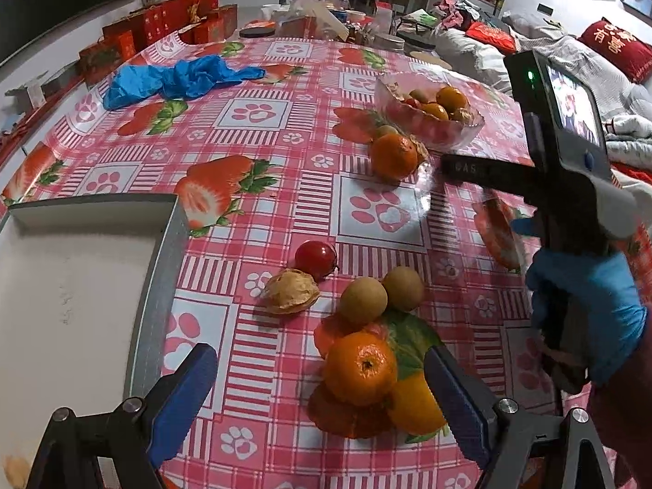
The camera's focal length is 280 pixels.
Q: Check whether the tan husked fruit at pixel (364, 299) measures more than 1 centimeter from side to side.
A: yes
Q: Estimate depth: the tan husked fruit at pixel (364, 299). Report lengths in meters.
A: That's 0.151 meters.
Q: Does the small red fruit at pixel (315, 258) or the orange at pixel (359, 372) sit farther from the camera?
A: I'd go with the small red fruit.
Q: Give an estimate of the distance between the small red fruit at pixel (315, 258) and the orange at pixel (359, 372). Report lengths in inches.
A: They're about 2.7 inches apart.
